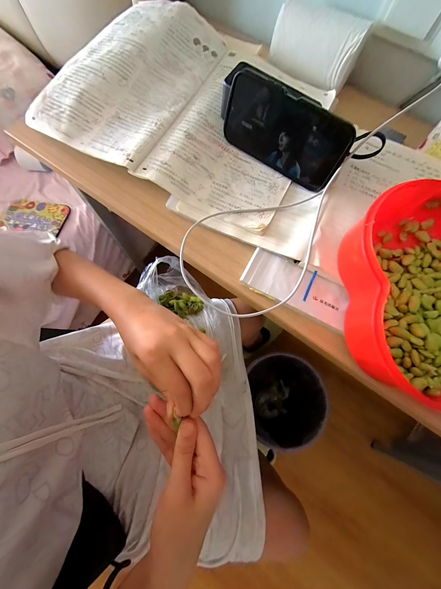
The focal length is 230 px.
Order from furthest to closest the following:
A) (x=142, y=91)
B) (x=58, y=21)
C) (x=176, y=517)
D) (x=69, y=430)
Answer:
1. (x=58, y=21)
2. (x=142, y=91)
3. (x=69, y=430)
4. (x=176, y=517)

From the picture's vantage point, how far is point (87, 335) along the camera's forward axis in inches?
17.81

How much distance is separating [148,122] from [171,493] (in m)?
0.44

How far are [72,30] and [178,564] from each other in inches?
39.84

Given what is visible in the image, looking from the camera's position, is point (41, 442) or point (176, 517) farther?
point (41, 442)

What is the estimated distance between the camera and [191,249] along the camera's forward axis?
1.004 ft

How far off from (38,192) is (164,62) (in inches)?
20.07

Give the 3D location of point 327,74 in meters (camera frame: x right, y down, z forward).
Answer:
(0.170, -0.350, 0.362)

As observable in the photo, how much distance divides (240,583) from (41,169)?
158.8 centimetres

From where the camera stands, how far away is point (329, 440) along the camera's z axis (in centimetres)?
95.1

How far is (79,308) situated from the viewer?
29.62 inches

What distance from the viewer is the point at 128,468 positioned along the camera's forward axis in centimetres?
40.3

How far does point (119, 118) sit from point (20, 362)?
0.35 m

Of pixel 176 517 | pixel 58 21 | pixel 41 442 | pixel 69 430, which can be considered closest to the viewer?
pixel 176 517

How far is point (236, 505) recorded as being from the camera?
0.40 m

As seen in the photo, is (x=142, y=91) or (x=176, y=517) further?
(x=142, y=91)

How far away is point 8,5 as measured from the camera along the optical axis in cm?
63.3

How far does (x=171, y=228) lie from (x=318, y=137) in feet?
0.71

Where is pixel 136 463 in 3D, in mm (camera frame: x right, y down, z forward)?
(-152, 306, 412)

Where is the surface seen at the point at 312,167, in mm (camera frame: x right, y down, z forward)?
(121, -167, 300)

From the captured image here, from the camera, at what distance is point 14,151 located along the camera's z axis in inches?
24.91

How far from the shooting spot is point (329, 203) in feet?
1.00

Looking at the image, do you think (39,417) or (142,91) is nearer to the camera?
(39,417)
